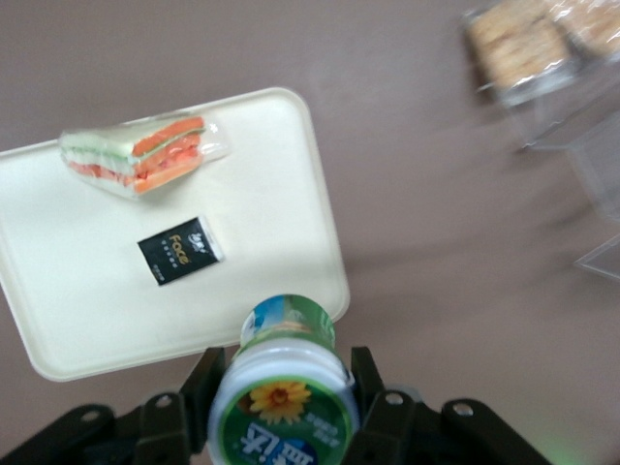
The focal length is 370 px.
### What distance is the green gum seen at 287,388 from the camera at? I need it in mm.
125 millimeters

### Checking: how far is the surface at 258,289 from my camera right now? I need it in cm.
43.6 centimeters

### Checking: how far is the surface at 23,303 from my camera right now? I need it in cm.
43.7 centimeters

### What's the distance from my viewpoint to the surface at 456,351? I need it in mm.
453 millimeters

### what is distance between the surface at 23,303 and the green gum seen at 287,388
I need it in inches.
18.1 inches

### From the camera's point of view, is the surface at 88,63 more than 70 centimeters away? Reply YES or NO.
NO

